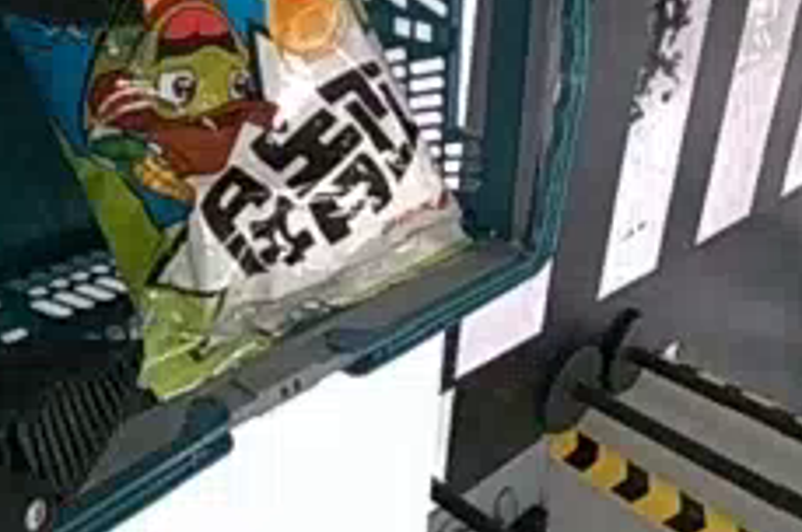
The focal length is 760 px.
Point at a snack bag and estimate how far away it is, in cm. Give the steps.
Location: (264, 190)
Edge pixels: (61, 134), (358, 10)
Size in the image = √((358 - 61)² + (134 - 10)²) = 322 px
Real size ≈ 12.9 cm
Depth = focal length × real size / size in the image = 760 × 12.9 / 322 = 30.4 cm
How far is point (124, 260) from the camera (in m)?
0.280
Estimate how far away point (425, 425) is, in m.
0.621
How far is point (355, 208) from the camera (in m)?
0.301
